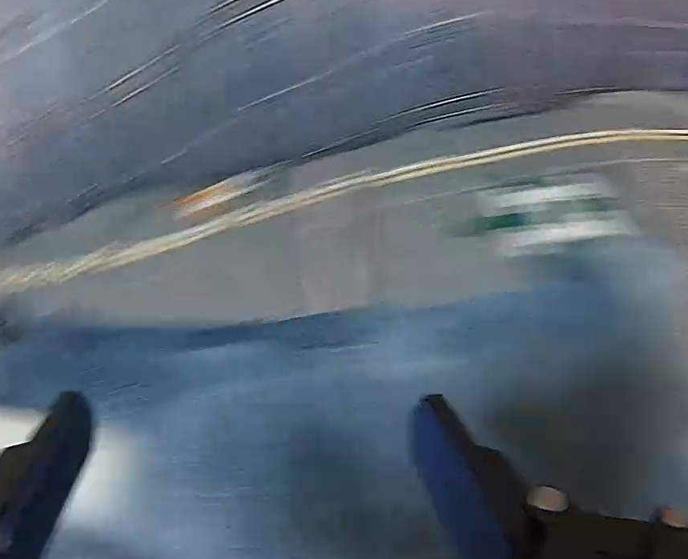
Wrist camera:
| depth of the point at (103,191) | 431 millimetres |
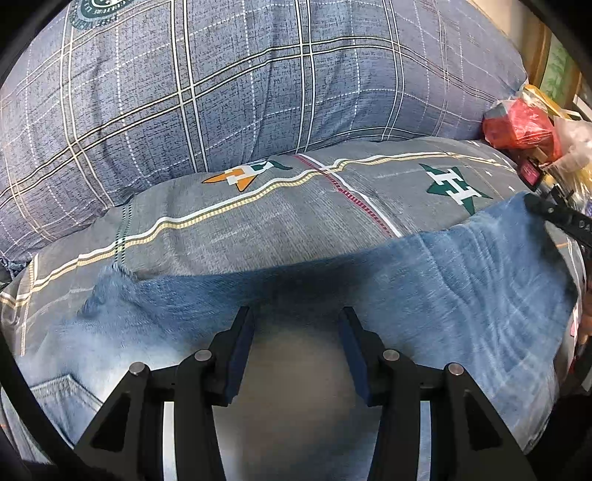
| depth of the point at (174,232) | 180 millimetres |
